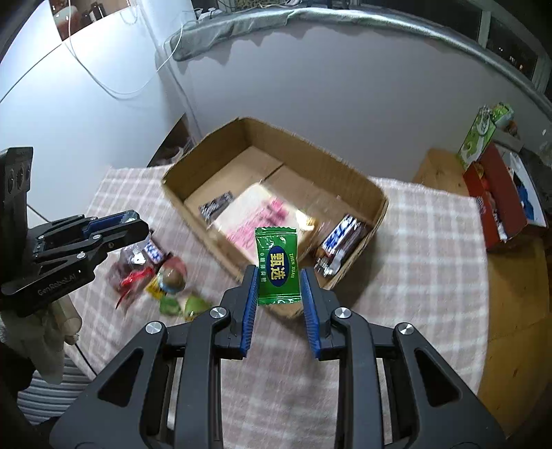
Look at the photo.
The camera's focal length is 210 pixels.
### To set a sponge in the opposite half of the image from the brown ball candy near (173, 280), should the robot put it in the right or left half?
Right

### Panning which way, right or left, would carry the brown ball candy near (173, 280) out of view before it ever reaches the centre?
Right

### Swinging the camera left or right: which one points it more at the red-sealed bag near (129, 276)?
Left

